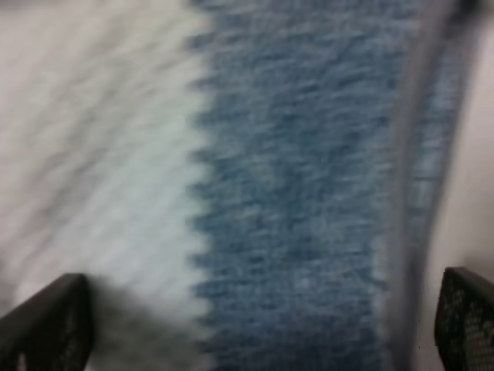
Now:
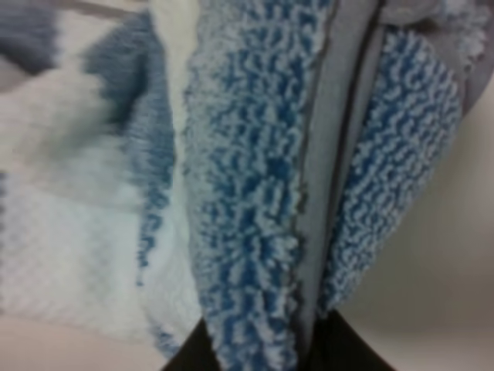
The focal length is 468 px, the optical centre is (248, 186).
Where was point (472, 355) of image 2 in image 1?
out of view
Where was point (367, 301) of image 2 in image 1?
out of view
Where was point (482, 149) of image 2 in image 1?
out of view
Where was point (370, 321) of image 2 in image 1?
out of view
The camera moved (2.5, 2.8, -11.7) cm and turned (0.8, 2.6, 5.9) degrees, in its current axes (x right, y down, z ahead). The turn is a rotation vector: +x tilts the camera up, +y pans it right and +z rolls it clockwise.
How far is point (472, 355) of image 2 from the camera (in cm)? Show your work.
Same point in image 1: out of view, so can't triangulate
Estimated depth ≈ 28.9 cm
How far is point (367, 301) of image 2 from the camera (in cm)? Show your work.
Same point in image 1: out of view, so can't triangulate
Estimated depth ≈ 27.7 cm
